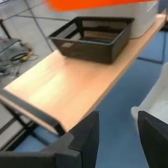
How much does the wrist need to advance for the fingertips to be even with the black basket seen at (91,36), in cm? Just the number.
33.1
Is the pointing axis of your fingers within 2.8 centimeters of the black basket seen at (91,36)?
Nope.
